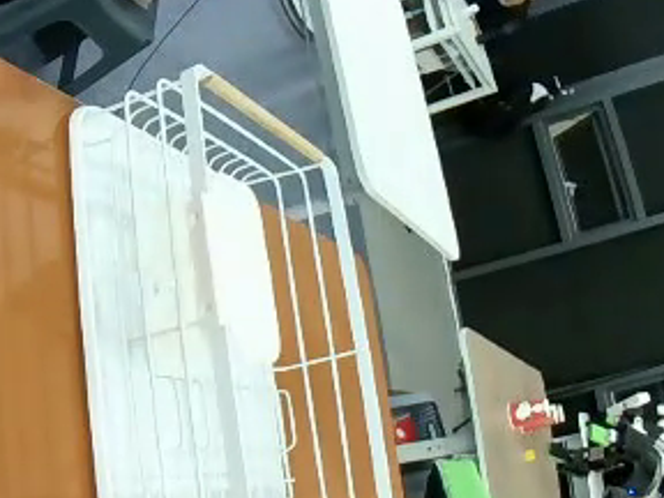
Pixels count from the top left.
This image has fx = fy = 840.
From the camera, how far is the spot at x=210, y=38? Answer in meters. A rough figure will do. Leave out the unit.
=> 2.70
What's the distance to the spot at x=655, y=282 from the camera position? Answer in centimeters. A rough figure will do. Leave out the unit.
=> 398
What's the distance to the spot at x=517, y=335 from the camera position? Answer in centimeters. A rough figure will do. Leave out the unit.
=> 422
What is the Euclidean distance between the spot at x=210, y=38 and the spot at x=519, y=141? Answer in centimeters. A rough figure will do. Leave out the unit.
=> 216
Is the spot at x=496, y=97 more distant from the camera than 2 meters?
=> Yep
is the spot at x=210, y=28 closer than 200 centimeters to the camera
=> Nope
